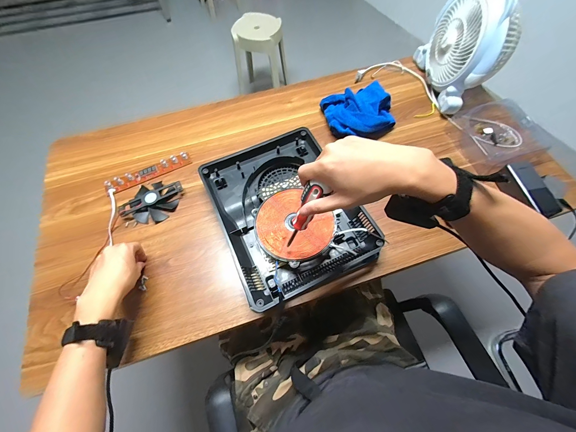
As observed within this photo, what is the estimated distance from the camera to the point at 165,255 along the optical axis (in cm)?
54.7

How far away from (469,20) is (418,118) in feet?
0.75

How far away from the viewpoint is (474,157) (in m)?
0.62

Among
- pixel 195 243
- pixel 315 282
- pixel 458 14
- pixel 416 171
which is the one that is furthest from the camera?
pixel 458 14

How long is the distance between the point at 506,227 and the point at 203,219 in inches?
20.62

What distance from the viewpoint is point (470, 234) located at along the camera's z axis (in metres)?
0.33

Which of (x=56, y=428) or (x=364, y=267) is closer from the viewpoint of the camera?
(x=56, y=428)

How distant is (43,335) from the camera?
1.570 feet

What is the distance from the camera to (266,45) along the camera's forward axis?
1.43m

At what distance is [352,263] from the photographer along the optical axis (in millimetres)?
513

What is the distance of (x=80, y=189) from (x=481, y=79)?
98.9cm

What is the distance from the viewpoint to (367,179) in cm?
28.8

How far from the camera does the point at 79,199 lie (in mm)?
607

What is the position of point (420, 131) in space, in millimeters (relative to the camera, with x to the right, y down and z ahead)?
(358, -227, 694)

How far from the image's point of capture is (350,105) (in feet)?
2.04

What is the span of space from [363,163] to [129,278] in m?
0.41

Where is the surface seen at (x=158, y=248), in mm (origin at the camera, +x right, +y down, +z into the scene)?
(-276, 69, 554)

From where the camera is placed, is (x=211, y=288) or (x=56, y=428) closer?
(x=56, y=428)

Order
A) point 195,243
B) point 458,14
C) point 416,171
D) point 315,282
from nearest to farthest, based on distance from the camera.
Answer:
point 416,171 → point 315,282 → point 195,243 → point 458,14

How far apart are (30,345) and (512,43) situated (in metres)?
1.14

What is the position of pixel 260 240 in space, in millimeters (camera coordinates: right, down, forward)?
(-53, 48, 498)

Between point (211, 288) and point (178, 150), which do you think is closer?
point (211, 288)

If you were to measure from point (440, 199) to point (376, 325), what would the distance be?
43.0 cm
